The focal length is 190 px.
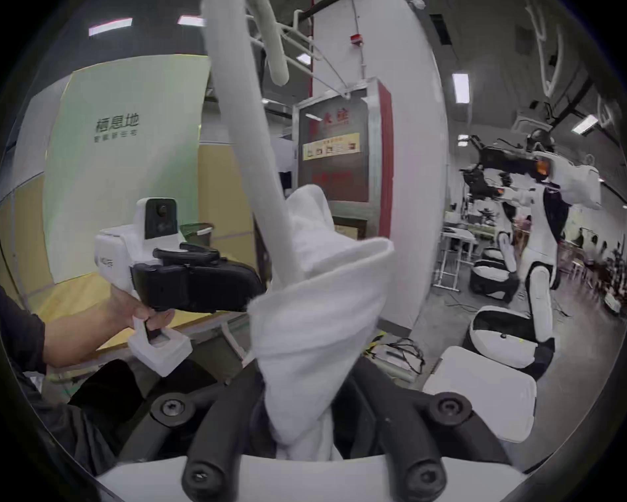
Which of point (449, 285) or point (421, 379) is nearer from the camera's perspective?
point (421, 379)

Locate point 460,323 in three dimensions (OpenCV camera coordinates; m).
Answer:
(1.337, 0.652, 1.283)

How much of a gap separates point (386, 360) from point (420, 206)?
38.55 inches

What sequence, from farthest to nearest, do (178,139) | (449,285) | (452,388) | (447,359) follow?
(449,285)
(178,139)
(447,359)
(452,388)

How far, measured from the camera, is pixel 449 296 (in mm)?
1722

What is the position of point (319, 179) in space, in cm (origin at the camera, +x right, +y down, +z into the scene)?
(3.9, -46.6, 116.4)

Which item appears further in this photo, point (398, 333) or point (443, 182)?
point (398, 333)

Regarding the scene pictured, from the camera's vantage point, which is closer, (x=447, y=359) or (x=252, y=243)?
(x=447, y=359)

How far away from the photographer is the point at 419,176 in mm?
949

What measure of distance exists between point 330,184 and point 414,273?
79.2 centimetres

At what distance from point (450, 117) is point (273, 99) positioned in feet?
16.121

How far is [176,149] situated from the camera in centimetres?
81.5

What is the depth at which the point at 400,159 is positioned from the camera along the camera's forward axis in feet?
3.234

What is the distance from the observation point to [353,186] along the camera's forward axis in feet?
3.323

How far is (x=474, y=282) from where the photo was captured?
1.778 m

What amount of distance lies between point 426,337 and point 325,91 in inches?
84.54

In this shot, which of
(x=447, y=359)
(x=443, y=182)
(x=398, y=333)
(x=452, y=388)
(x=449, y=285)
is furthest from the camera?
(x=449, y=285)

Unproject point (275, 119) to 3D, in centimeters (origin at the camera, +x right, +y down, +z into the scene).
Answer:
(-112.5, -385.9, 460.4)

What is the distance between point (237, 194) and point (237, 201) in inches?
2.05

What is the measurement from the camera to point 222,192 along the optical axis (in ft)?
3.685

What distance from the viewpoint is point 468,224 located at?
2.549 m

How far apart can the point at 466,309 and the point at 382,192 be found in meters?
1.592

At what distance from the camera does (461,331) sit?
3.879 feet
